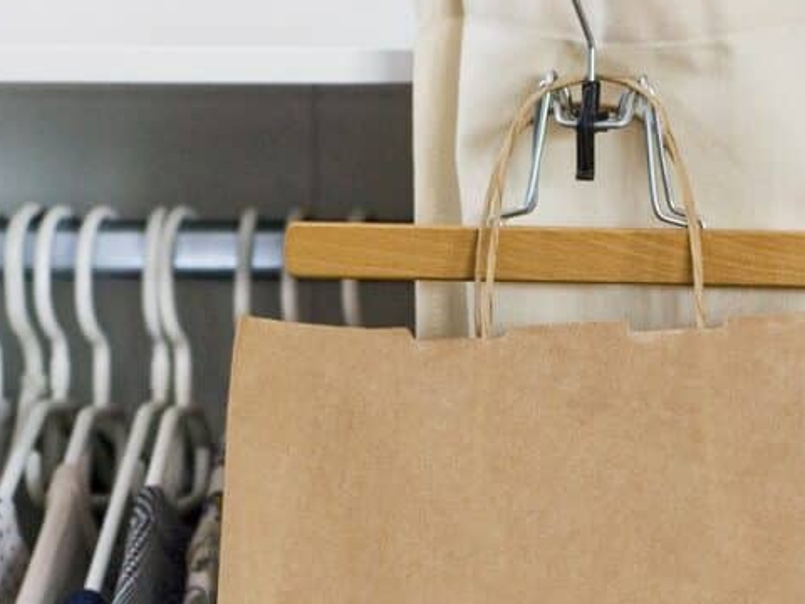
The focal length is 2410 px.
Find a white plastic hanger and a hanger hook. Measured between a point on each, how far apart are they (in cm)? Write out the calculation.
White plastic hanger: at (145, 411), depth ≈ 111.9 cm
Hanger hook: at (88, 307), depth ≈ 112.7 cm
Difference across the image ≈ 5.6 cm
Depth difference = 112.7 − 111.9 = 0.8 cm
Straight-line distance = √(difference across the image² + depth difference²) = √(5.6² + 0.8²) = 5.7 cm
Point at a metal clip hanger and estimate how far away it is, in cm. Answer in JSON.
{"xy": [597, 240], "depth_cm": 92.8}
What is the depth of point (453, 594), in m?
0.880
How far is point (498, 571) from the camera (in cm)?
88.1
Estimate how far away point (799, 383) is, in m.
0.886
